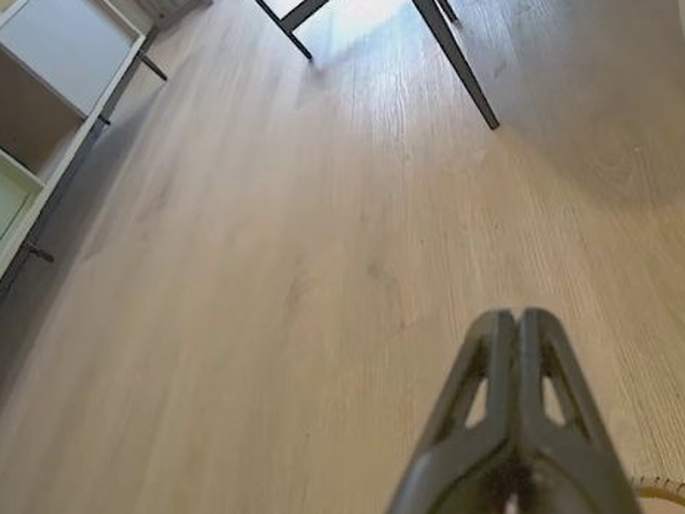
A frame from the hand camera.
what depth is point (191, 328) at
141.4 cm.
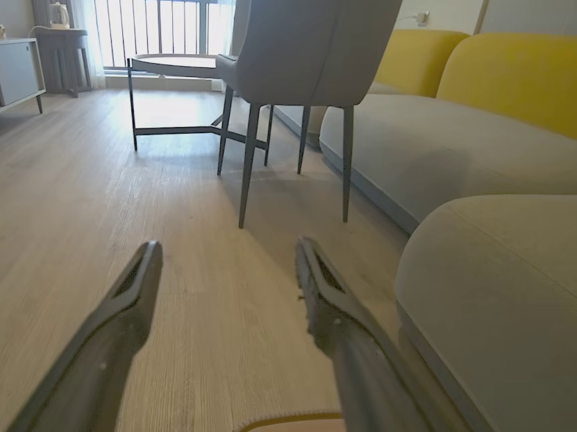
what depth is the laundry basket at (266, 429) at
44.9 cm.
